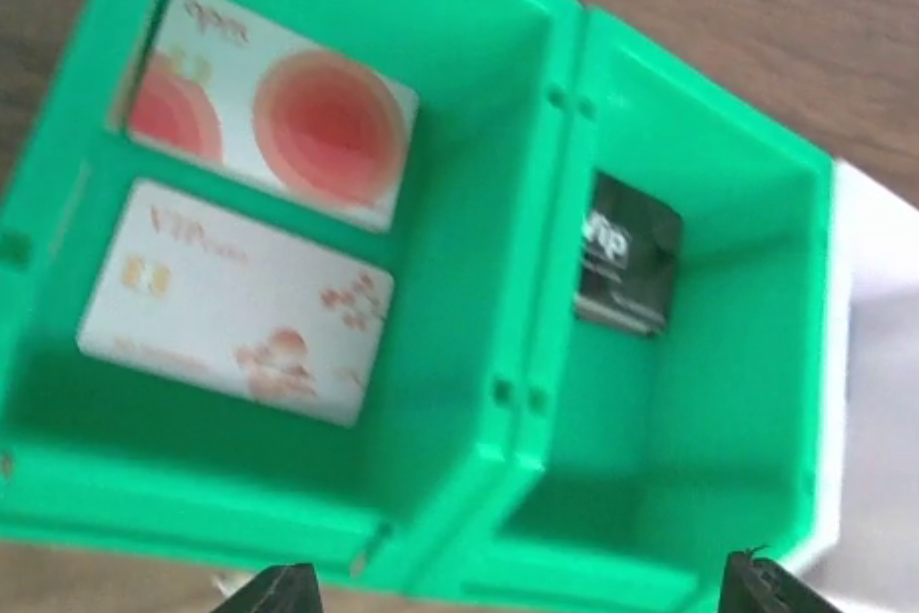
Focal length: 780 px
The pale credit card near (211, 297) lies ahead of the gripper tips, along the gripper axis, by 6 inches.
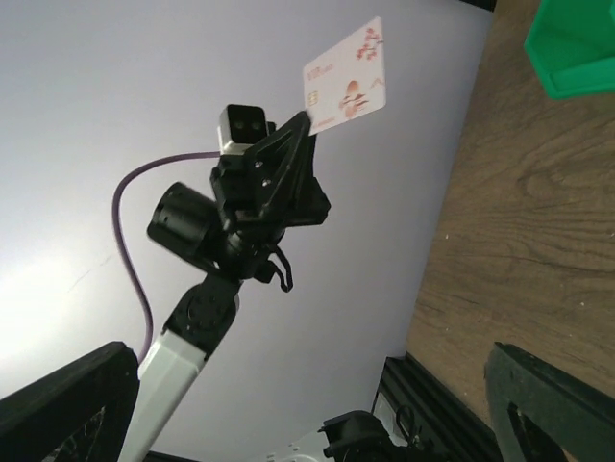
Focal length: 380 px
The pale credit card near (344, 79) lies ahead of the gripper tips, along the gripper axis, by 8 inches.
